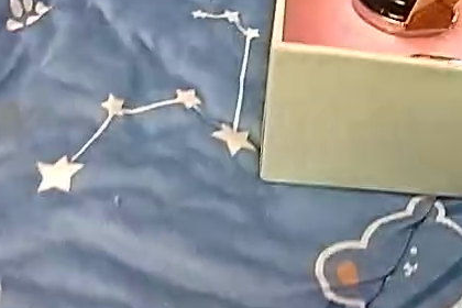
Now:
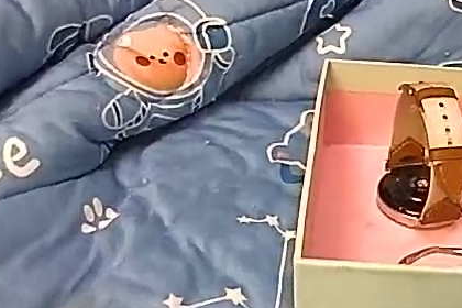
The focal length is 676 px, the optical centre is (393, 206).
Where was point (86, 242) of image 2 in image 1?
[11, 39]
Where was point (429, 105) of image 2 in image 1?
out of view
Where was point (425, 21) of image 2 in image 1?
out of view
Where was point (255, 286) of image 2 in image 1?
[211, 89]
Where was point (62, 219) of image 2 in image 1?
out of view
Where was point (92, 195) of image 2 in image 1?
out of view
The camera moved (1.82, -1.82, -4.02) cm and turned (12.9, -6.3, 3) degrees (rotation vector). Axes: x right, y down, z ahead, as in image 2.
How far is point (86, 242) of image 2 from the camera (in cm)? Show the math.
Same point in image 1: (11, 39)
Lens distortion: too large to triangulate
Depth by eye ≈ 25.4 cm
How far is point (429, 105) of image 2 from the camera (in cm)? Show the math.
Same point in image 1: out of view, so can't triangulate
Depth by eye ≈ 27.6 cm
